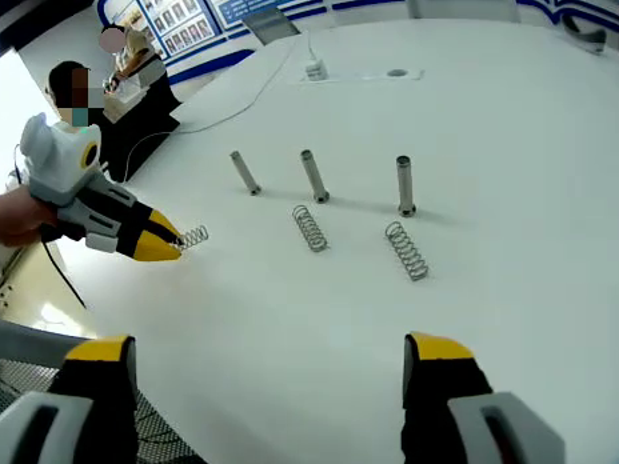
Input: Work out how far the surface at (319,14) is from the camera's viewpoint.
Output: 179.3 cm
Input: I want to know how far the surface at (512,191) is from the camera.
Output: 21.6 cm
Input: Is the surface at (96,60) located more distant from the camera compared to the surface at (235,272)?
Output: yes
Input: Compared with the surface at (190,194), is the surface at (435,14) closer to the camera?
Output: no
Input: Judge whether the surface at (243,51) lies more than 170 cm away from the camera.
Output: yes
